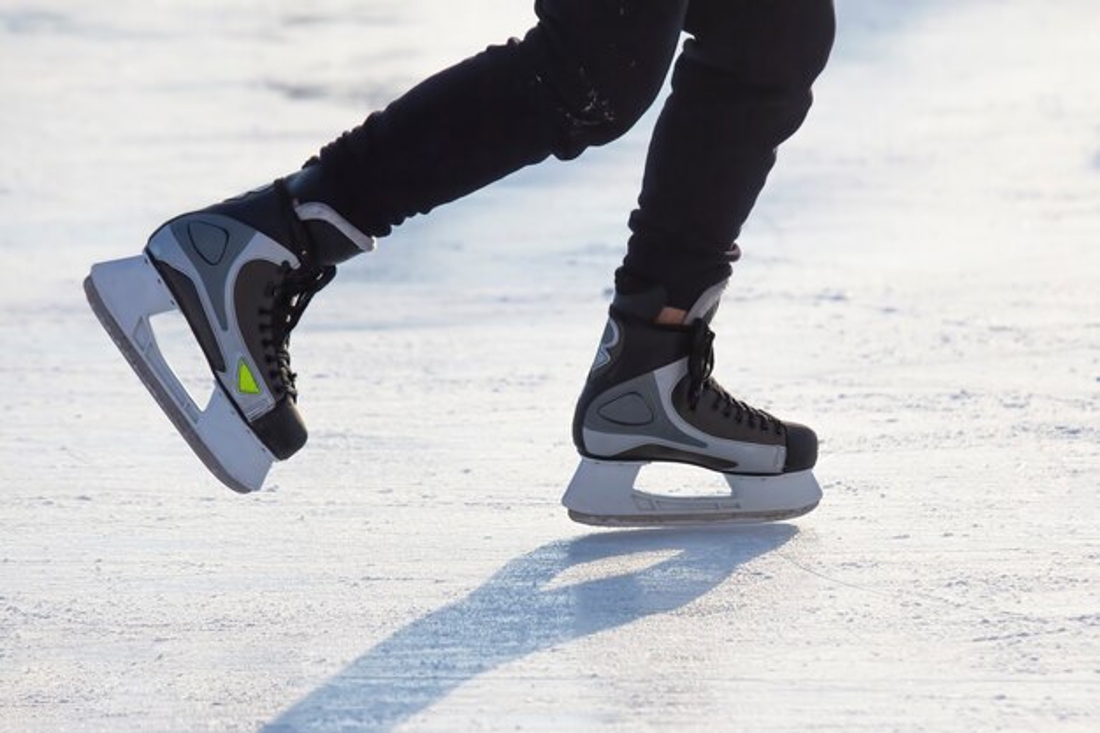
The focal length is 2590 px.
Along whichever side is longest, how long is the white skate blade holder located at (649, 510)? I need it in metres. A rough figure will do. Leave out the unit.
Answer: 0.3
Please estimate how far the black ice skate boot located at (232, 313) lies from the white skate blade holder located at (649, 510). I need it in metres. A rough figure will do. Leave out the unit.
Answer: 0.5
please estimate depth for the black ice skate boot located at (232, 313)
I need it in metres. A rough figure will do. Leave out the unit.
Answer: 2.8
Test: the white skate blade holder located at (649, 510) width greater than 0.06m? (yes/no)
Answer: no
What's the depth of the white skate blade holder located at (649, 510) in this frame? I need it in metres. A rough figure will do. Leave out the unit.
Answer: 3.0
